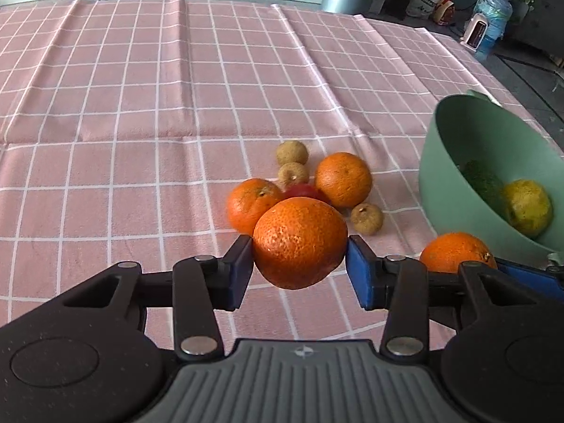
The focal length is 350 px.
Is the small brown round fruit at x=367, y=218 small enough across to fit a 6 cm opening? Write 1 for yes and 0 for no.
1

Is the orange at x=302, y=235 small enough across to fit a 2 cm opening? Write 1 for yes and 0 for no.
0

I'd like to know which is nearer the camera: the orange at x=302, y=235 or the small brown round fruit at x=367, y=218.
The orange.

